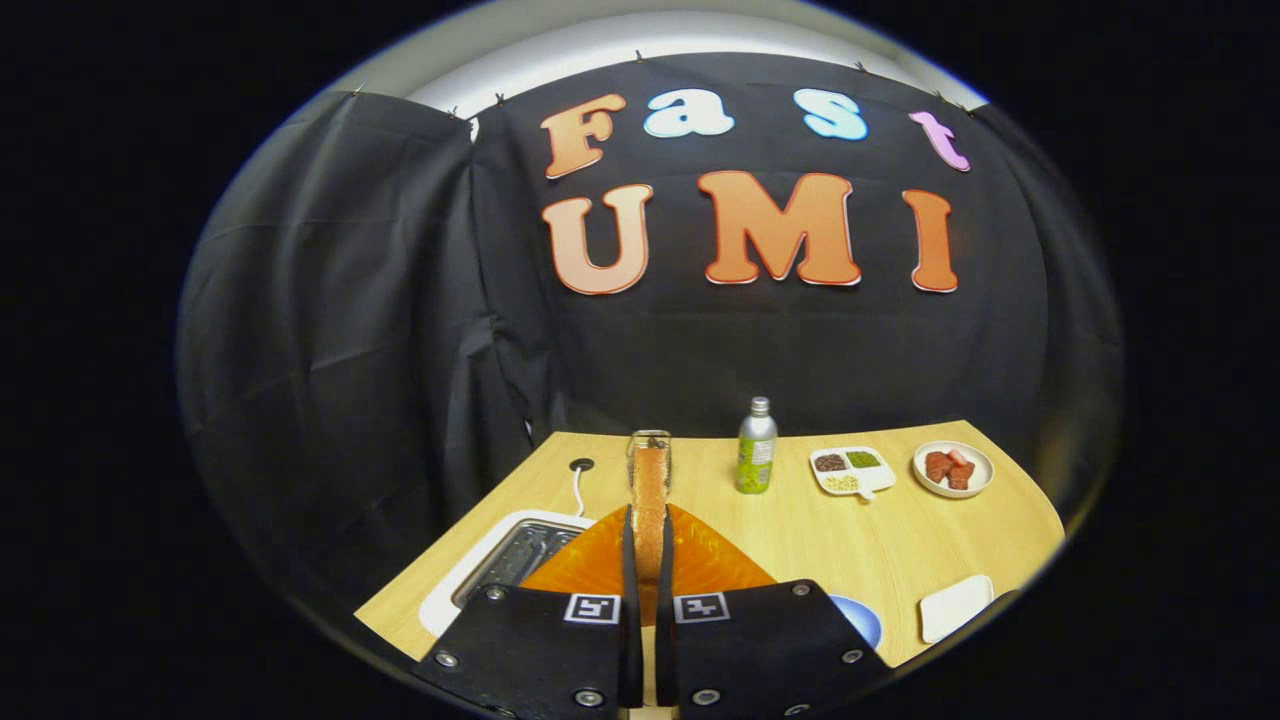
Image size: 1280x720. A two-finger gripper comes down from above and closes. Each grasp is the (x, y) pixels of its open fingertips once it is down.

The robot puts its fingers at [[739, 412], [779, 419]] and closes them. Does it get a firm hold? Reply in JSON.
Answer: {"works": true}

